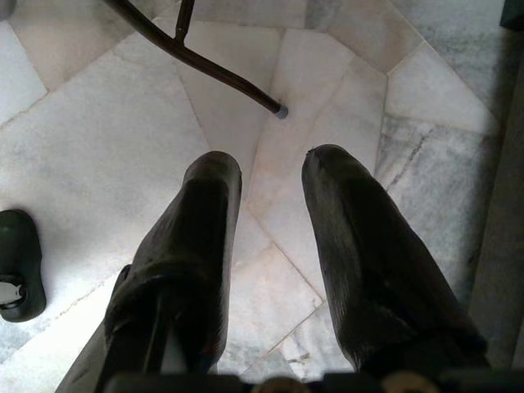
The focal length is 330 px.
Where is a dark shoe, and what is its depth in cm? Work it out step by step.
Location: (20, 254)
Endpoints: (22, 212), (22, 321)
Apparent size = 321 − 212 = 109 px
True size ≈ 18.8 cm
Distance = focal length × true size / apparent size = 330 × 18.8 / 109 = 56.9 cm
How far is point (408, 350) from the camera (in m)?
0.063
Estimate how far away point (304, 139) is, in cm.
65.5
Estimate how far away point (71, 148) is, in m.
0.595
